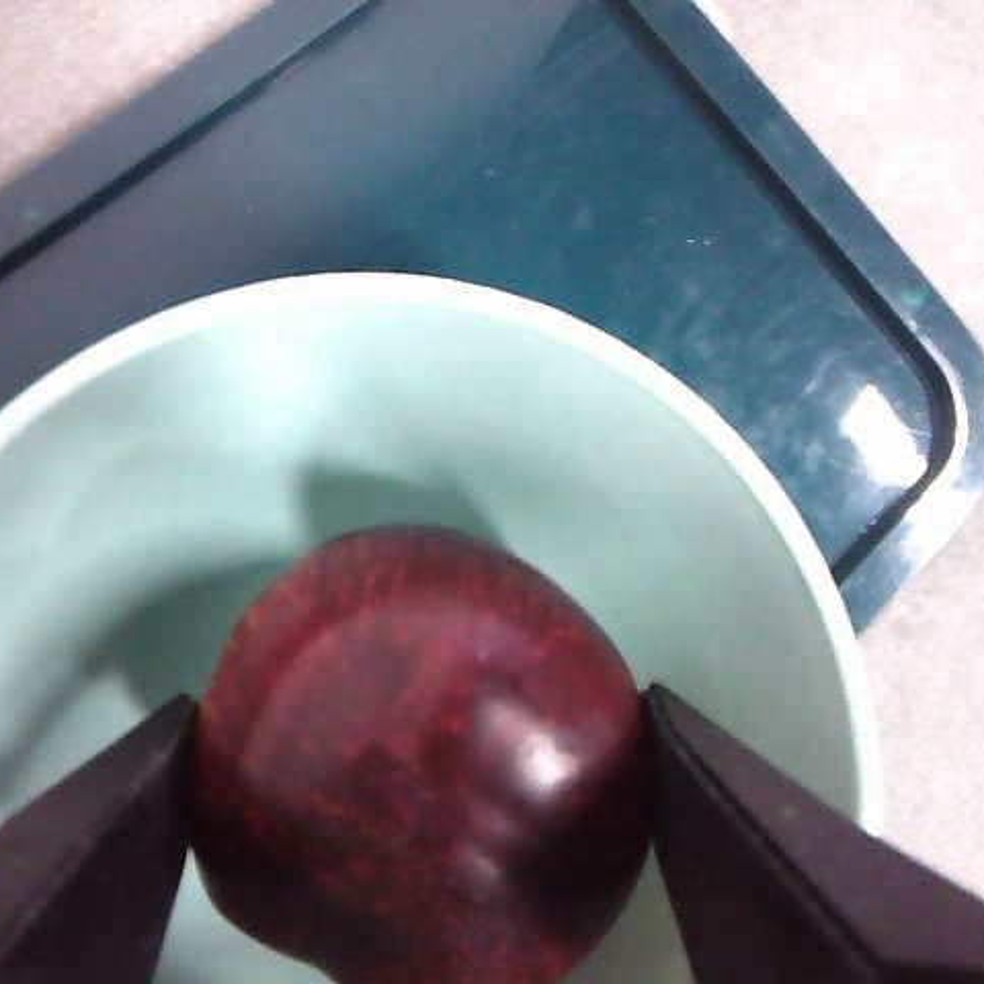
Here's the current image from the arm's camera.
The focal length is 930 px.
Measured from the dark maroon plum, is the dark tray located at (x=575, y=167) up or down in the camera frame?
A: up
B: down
A
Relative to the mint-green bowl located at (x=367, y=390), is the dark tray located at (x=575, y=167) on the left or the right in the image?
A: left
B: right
B
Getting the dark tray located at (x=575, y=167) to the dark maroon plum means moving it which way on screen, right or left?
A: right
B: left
B
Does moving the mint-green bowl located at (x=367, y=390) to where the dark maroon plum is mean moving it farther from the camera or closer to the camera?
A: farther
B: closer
B
